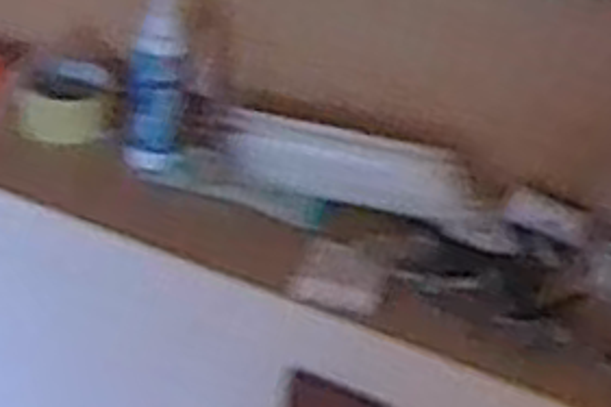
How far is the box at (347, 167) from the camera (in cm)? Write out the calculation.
Opposite edges: (220, 145), (477, 198)
Real span: about 22.8 cm
Span in the image = sqrt((477 - 220)^2 + (198 - 145)^2) = 262 px
Focal length: about 1270 px
Depth = focal length * real span / span in the image = 1270 * 22.8 / 262 = 110.5 cm
